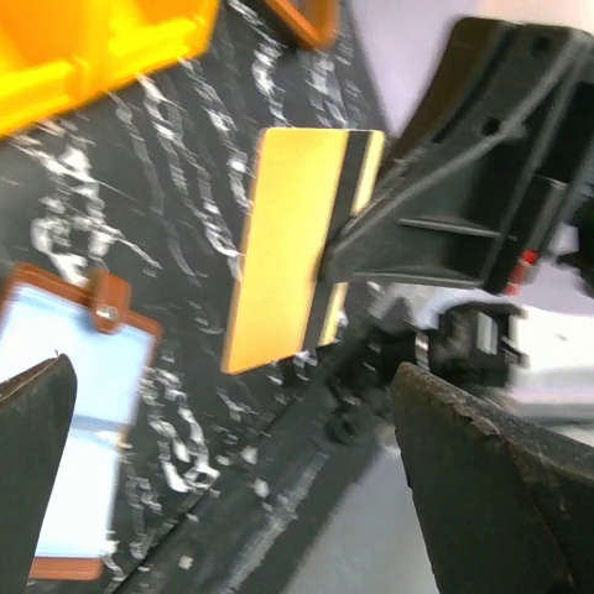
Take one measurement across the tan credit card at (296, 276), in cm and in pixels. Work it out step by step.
True size: about 8.3 cm
Endpoints: (282, 358), (324, 129)
Size in pixels = sqrt((324 - 282)^2 + (358 - 129)^2) = 233 px
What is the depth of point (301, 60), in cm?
56.1
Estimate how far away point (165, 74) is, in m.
0.41
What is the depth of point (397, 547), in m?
0.58
